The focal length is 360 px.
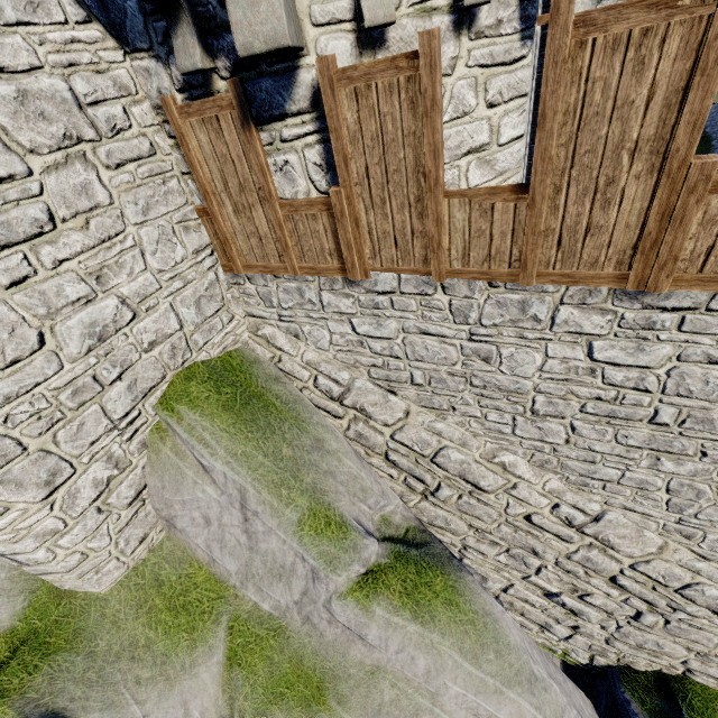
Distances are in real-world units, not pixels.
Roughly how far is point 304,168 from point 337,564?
16.0 ft

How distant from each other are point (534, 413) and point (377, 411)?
238 centimetres

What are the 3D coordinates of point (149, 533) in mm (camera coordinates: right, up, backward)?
(-2921, -2435, -5012)

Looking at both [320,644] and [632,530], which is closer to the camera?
[320,644]

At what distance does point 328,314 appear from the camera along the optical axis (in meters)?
5.35

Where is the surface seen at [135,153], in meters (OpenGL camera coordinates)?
(-2.61, 2.40, -4.18)

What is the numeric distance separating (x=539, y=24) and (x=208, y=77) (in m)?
4.14

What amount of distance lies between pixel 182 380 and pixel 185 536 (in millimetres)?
2233

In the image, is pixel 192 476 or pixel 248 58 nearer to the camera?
pixel 248 58

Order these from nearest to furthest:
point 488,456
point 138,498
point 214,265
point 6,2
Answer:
1. point 6,2
2. point 138,498
3. point 214,265
4. point 488,456

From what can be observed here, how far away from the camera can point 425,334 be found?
4859mm

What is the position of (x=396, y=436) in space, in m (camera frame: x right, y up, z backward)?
(0.65, -1.34, -6.17)

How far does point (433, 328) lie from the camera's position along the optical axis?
15.5ft

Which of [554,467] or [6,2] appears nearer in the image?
[6,2]

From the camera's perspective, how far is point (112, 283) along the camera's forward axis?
4.14 meters

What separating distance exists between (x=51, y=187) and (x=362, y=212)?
3109mm

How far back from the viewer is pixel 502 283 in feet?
13.0

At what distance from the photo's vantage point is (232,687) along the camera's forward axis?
191 inches

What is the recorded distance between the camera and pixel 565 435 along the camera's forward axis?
16.5 ft

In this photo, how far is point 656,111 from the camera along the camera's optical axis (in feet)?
8.64

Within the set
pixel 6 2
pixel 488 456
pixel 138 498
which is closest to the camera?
pixel 6 2

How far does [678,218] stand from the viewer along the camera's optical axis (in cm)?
293

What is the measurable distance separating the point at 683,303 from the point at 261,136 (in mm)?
4610
